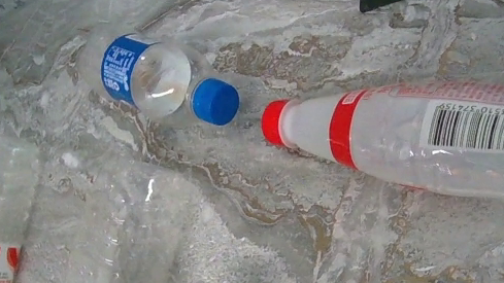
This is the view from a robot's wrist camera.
Suppose an object were set at the exact midpoint of the blue-labelled bottle at pixel [164, 78] and the red cap at pixel [271, 115]. Would it show up left of the blue-labelled bottle at pixel [164, 78] in the image? Answer: no
To set a cup down right next to the blue-labelled bottle at pixel [164, 78], which side of the image should it go on, right or left? Answer: left
